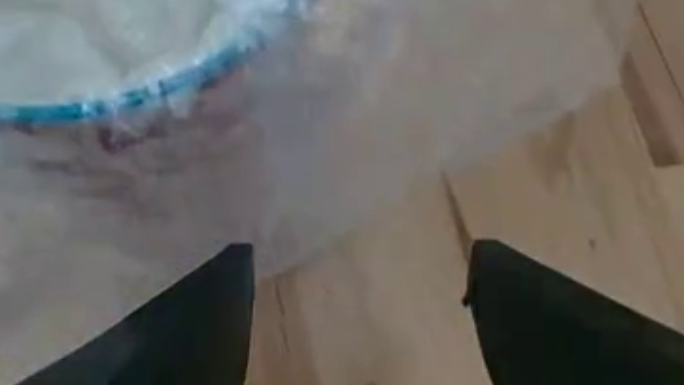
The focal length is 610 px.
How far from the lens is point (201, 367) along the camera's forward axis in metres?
0.07

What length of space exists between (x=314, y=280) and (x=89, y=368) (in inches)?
4.99

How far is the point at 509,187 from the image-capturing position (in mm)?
203

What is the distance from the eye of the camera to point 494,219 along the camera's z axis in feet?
0.65

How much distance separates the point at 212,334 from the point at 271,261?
0.11m

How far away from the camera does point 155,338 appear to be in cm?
6.8

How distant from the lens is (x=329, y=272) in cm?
18.8

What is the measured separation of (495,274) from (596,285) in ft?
0.38

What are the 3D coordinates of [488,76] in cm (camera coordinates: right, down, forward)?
(5.0, -4.0, 21.4)

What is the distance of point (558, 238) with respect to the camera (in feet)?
0.66

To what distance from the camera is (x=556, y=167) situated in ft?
0.68

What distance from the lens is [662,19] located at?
230 mm

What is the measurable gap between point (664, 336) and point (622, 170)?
0.489ft

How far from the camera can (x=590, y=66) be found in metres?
0.22

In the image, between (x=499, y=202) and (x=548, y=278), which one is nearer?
(x=548, y=278)

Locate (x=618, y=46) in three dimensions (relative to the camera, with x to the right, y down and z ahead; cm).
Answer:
(10.0, -5.3, 22.5)

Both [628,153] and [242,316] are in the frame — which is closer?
[242,316]

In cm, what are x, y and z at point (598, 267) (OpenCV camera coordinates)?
(8.0, 2.3, 19.9)

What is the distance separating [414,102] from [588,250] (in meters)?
0.07

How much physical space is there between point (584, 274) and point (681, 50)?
3.76 inches

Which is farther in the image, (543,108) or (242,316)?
(543,108)
